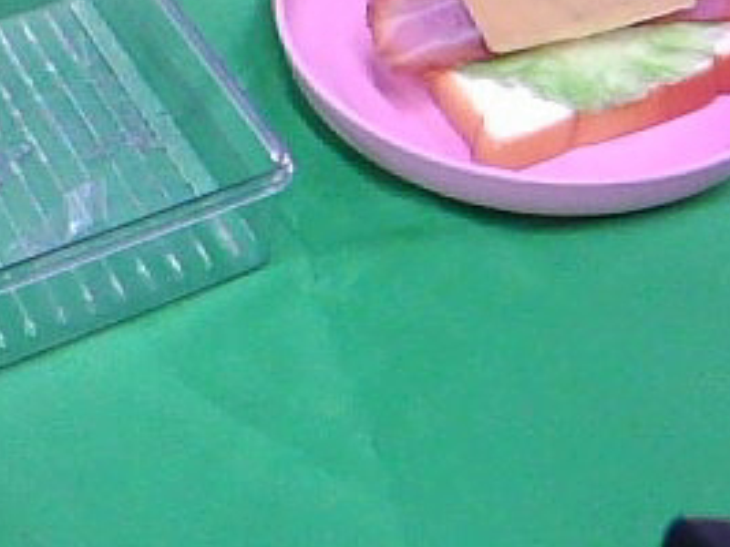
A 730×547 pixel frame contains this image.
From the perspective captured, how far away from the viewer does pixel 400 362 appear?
450 mm

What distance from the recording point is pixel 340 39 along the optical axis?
54.5 centimetres

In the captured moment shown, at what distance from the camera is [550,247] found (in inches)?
19.17

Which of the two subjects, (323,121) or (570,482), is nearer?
(570,482)

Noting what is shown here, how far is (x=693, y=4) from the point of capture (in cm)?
53.0

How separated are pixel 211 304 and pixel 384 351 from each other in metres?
0.061

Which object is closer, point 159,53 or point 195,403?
point 195,403

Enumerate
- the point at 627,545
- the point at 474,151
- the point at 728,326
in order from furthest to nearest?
the point at 474,151 → the point at 728,326 → the point at 627,545

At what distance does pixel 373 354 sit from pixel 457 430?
0.040 meters

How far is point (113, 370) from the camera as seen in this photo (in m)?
0.440

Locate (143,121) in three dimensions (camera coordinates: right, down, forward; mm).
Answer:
(-86, -59, 517)

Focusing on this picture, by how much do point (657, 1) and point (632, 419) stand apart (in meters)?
0.175

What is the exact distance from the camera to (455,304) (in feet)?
1.534

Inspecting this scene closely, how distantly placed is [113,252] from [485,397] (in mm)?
133

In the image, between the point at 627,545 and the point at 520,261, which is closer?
the point at 627,545

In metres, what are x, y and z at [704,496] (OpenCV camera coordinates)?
(0.103, 0.068, 0.424)

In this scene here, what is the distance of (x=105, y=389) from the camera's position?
434mm

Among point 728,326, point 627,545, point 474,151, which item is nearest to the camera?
point 627,545

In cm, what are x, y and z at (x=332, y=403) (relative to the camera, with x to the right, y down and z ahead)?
(-1.1, 4.2, 43.7)

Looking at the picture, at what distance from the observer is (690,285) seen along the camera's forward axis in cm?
48.0

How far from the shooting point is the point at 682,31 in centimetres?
52.8

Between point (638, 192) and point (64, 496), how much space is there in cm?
22.2

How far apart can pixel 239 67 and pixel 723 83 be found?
0.613 feet
